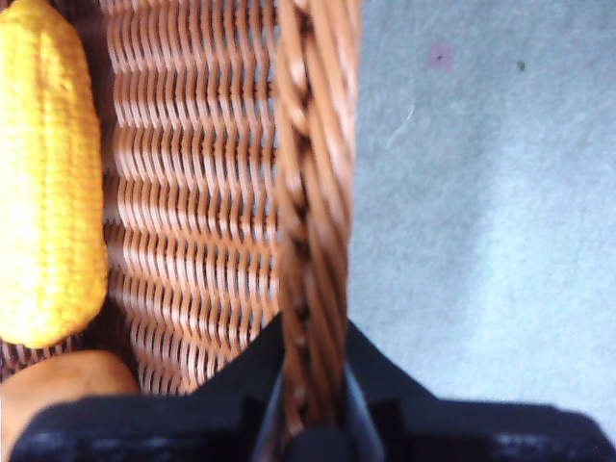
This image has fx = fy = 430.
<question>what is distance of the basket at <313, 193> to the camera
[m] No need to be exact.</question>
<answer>Roughly 0.09 metres from the viewpoint.</answer>
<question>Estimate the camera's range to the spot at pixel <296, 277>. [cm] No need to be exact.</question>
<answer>Maybe 9 centimetres.</answer>
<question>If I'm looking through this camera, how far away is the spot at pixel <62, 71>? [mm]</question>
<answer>About 170 millimetres from the camera.</answer>
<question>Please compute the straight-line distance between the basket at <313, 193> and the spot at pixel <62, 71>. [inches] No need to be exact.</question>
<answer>Around 6 inches.</answer>
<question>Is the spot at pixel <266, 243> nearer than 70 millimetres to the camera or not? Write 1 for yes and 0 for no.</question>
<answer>0</answer>
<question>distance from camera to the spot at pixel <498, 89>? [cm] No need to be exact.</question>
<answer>That's 21 centimetres.</answer>
